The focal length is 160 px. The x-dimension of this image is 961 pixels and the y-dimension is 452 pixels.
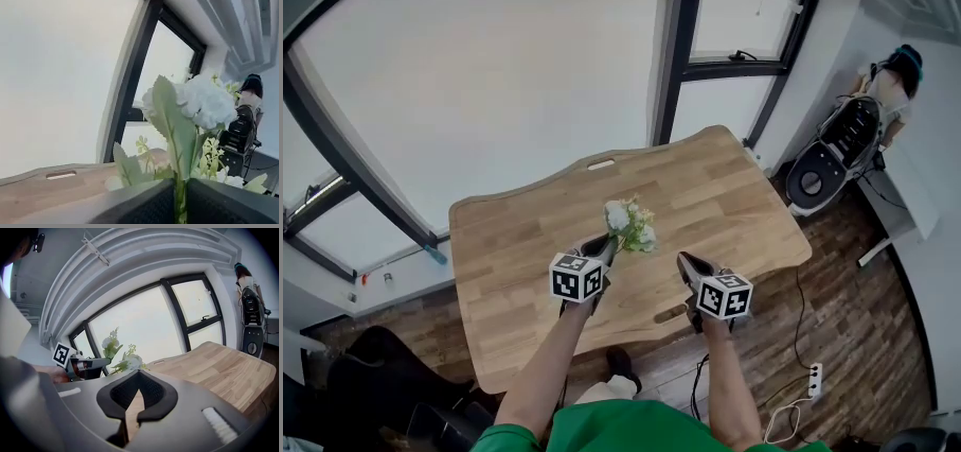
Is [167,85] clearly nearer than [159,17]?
Yes

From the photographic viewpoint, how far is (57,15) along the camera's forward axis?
0.686m

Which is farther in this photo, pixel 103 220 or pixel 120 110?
pixel 120 110

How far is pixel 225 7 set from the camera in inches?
41.51

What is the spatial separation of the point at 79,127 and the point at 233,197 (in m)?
1.020

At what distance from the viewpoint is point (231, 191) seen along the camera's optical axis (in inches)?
2.88

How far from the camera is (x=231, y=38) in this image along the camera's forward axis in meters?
1.441

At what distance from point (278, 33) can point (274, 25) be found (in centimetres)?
15.0

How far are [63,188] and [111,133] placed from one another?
2.019 ft

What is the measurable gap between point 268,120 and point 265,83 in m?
0.572

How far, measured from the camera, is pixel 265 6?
5.566 ft

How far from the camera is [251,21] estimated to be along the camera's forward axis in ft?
3.472

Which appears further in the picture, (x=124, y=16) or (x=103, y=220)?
(x=124, y=16)

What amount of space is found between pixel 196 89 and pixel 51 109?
898 millimetres

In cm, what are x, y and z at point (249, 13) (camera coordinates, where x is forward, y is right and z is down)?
(95.9, 87.6, -83.5)

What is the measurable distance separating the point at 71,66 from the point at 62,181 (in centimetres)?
57.8

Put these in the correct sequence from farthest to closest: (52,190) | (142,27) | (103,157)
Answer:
(103,157), (142,27), (52,190)

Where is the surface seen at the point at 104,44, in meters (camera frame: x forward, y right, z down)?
(0.928, -0.220, -0.405)

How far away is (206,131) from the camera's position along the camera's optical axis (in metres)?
0.099

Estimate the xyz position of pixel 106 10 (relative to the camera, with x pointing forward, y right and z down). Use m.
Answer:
(0.844, -0.220, -0.593)

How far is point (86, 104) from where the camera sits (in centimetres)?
97.8

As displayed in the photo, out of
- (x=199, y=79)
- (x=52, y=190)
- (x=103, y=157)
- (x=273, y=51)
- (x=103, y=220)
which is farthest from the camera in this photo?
(x=273, y=51)

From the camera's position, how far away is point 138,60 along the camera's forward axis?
1025 mm
